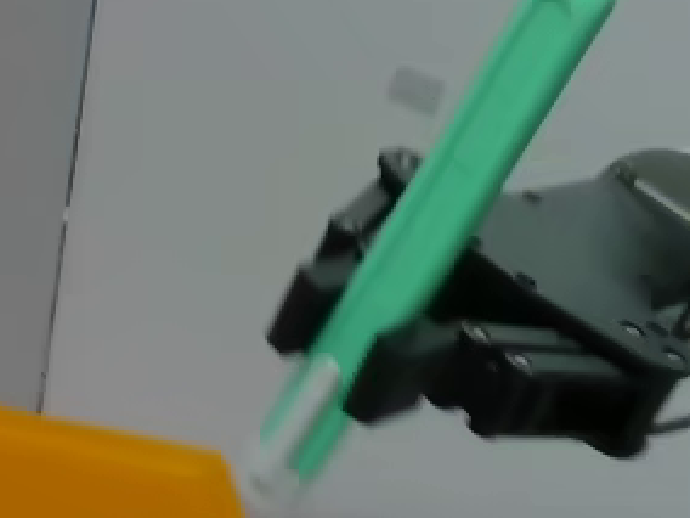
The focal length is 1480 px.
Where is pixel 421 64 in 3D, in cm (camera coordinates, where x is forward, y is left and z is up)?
(84.0, -4.4, 11.1)

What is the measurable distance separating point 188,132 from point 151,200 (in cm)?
4.6

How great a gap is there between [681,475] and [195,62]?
14.33 inches

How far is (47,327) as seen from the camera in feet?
2.928

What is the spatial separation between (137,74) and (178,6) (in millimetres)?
47

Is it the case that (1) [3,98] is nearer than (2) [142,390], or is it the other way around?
(1) [3,98]

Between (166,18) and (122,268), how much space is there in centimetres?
15.1

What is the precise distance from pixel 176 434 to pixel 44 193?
0.162 meters

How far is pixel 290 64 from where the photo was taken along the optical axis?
2.808ft

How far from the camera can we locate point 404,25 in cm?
84.0

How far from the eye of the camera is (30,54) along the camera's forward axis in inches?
32.13

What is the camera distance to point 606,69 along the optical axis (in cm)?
81.9

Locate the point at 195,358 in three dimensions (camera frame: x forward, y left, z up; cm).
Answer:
(87.9, 8.8, -5.9)

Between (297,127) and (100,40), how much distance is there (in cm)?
13.1

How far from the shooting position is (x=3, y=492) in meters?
0.525

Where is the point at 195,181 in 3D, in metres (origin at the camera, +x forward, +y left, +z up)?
(0.873, 0.088, 0.046)

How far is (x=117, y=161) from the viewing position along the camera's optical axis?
0.882 m

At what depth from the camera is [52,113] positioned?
85.0 centimetres

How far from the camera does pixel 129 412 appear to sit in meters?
0.890
